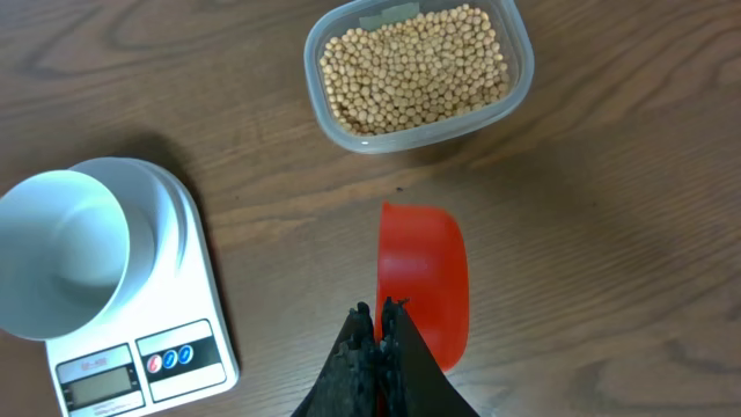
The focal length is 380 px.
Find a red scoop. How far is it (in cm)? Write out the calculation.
Position in the image: (423, 266)
Opposite edges: (378, 284), (467, 289)
Apparent span = √((467 − 378)² + (289 − 284)²) = 89 px
Physical span ≈ 2.7 cm
Distance = focal length × physical span ÷ apparent span = 380 × 2.7 ÷ 89 = 11.5 cm
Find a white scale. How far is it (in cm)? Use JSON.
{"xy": [147, 360], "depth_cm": 31.0}
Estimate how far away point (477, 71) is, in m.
0.29
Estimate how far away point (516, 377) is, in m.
0.30
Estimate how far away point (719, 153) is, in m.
0.31
